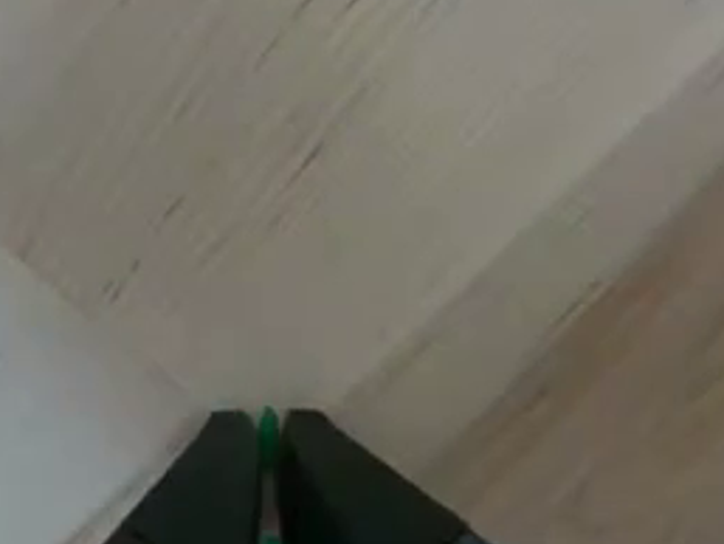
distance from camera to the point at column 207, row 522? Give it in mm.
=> 73 millimeters
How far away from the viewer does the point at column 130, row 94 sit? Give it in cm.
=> 8.7 centimeters
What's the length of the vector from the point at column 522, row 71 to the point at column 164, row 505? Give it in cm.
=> 5.4 centimeters
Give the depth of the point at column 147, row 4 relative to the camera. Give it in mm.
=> 84 millimeters
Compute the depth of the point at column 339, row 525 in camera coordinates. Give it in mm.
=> 74 millimeters
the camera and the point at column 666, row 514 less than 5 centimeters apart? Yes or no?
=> no
